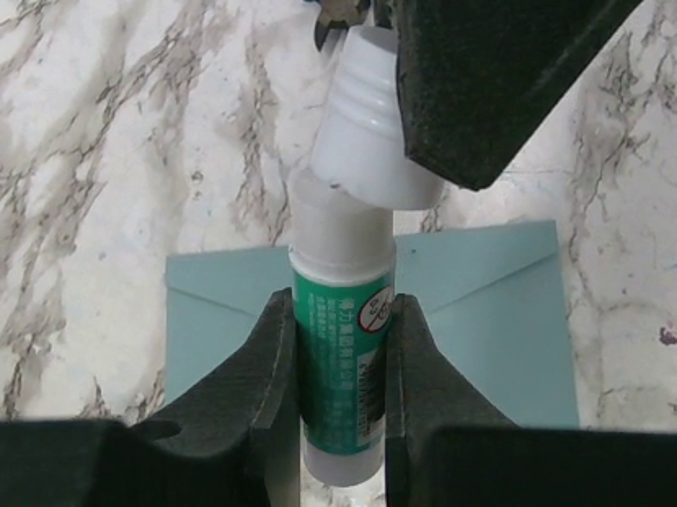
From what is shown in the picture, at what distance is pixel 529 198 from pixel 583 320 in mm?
71

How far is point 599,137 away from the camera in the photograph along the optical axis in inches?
13.33

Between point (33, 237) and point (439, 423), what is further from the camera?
point (33, 237)

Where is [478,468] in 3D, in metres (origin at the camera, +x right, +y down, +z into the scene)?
(0.007, 0.011, 0.032)

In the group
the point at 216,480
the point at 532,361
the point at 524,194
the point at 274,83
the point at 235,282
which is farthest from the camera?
the point at 274,83

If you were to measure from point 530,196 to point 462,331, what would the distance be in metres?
0.083

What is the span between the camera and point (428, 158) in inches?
3.18

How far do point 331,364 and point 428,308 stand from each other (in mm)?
227

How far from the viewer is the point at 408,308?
13.2cm

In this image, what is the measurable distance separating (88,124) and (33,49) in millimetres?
78

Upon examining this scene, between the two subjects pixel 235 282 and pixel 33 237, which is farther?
pixel 33 237

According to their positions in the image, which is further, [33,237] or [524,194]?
[33,237]

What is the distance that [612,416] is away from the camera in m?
0.309

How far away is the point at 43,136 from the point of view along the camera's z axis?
42.6 centimetres

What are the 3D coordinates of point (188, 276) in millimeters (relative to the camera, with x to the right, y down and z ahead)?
(-86, 13, 377)

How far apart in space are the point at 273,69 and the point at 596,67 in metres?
0.192

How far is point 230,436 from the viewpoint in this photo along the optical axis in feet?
0.239

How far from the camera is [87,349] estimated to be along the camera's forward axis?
1.263 feet

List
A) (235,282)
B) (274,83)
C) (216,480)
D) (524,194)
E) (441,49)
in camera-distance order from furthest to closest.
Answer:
(274,83), (235,282), (524,194), (441,49), (216,480)

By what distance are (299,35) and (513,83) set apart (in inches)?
13.51

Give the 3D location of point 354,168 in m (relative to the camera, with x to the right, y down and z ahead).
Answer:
(0.002, -0.012, 0.089)

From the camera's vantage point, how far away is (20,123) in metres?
0.433

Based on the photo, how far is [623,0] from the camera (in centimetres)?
7.3
